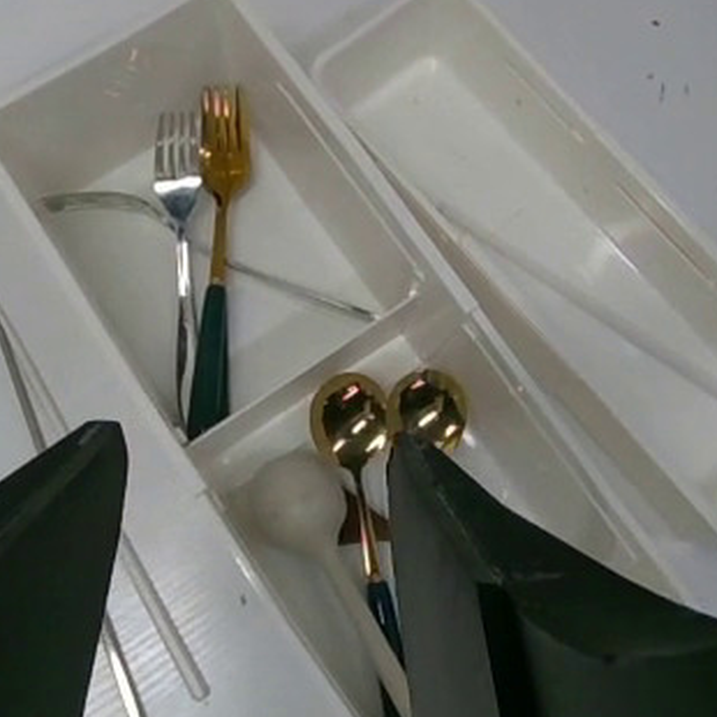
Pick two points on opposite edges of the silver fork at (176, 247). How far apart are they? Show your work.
True size ≈ 15.3 cm
Opposite edges: (176, 112), (176, 401)
Apparent size = 401 - 112 = 289 px
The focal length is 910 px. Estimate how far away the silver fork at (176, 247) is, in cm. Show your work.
Distance = focal length · true size / apparent size = 910 · 15.3 / 289 = 48.2 cm
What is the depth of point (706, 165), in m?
0.507
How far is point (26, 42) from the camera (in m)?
0.512
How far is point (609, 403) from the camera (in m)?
0.415
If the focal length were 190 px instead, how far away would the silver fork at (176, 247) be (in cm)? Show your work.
Distance = focal length · true size / apparent size = 190 · 15.3 / 289 = 10.1 cm
